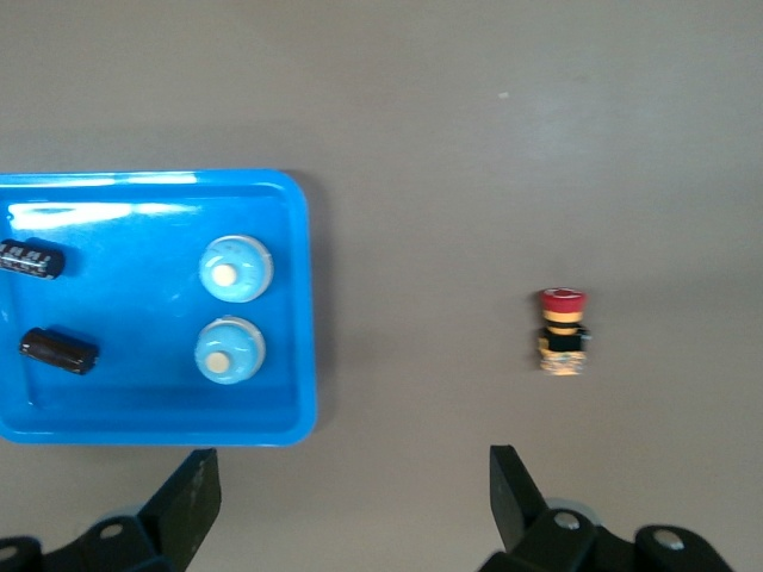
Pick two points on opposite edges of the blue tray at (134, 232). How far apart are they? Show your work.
True span ≈ 26.4 cm
Opposite edges: (157, 172), (157, 443)
Apparent span = 443 - 172 = 271 px
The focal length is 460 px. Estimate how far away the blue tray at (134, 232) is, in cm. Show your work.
Depth = focal length · true span / apparent span = 460 · 26.4 / 271 = 44.8 cm
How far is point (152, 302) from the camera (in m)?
0.454
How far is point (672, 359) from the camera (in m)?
0.452
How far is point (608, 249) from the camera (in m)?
0.432
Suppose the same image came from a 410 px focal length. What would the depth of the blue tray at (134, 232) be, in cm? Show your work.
Depth = focal length · true span / apparent span = 410 · 26.4 / 271 = 39.9 cm
